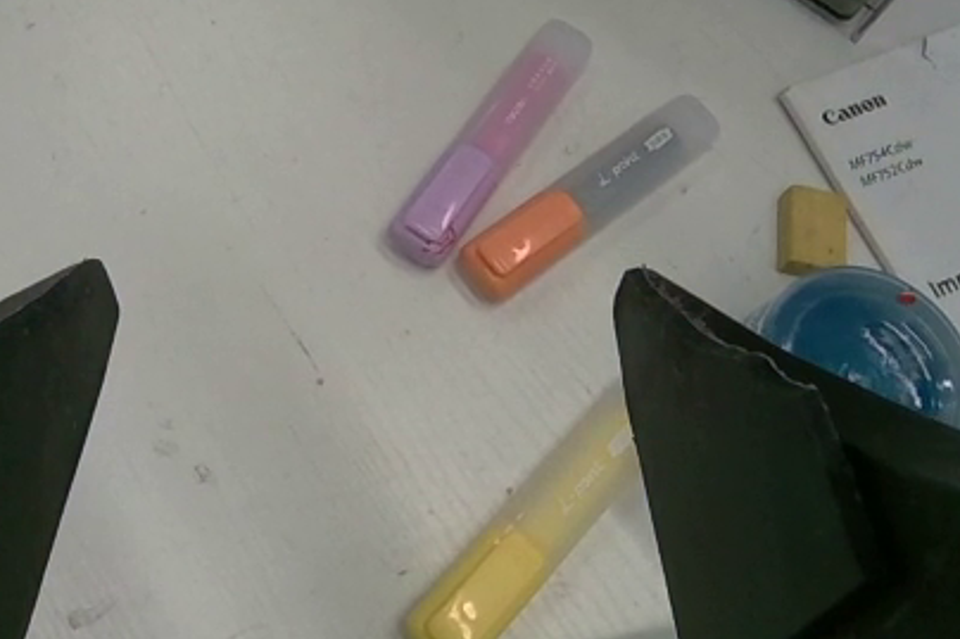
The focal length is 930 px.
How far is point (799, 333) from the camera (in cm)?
26.7
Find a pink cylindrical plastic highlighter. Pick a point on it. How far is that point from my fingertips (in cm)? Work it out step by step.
Where the fingertips would meet: pixel (362, 291), depth ≈ 14.9 cm
Pink cylindrical plastic highlighter: pixel (531, 89), depth ≈ 36.2 cm
Ahead = object depth - fingertip depth = 36.2 - 14.9 = 21.3 cm
Right of the fingertips ≈ 5.6 cm
Down from the fingertips ≈ -5.5 cm
Total distance = sqrt(ahead^2 + right^2 + down^2) = sqrt(21.3^2 + 5.6^2 + (-5.5)^2) = 22.7 cm
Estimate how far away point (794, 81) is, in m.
0.389
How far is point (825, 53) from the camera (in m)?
0.396
